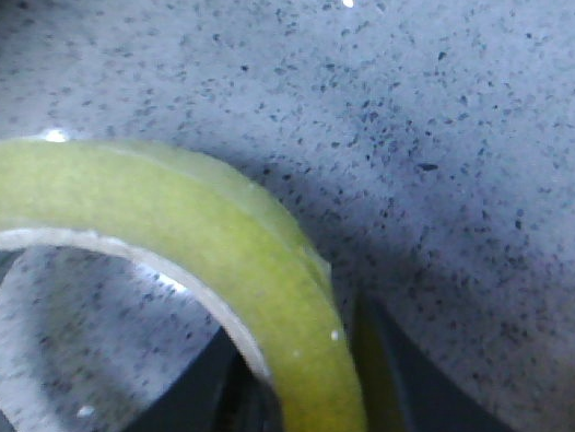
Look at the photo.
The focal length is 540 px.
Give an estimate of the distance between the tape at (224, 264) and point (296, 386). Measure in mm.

24 mm

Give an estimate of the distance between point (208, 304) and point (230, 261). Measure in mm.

8 mm

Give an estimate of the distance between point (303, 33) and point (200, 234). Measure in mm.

111 mm

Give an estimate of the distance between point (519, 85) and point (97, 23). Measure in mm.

141 mm

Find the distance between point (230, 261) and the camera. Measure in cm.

8.9 cm

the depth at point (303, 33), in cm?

17.7 cm

